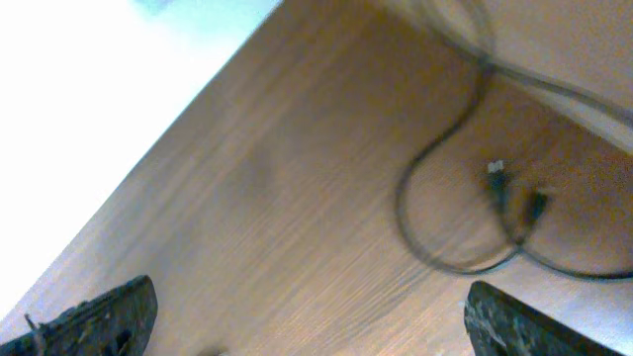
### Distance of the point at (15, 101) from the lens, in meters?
I'd say 0.358 meters.

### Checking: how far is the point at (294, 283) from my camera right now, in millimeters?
Close to 382 millimeters.

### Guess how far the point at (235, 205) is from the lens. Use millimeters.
It's about 436 millimeters away.

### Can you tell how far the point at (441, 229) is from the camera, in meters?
The point at (441, 229) sits about 0.341 meters away.

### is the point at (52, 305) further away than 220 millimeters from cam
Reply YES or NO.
YES

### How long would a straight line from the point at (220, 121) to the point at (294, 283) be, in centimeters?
That's roughly 25.9 centimeters.

